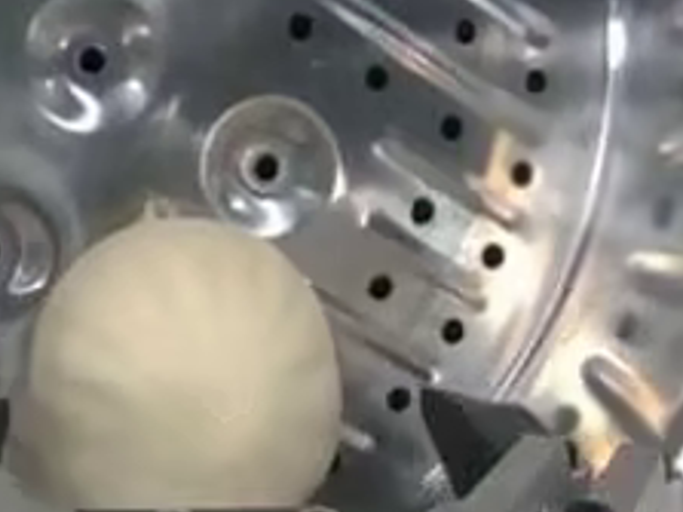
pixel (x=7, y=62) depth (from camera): 22.3 cm
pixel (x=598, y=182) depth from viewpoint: 28.2 cm
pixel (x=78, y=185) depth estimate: 23.3 cm
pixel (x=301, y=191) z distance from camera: 25.2 cm
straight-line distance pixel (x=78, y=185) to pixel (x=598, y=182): 13.8 cm
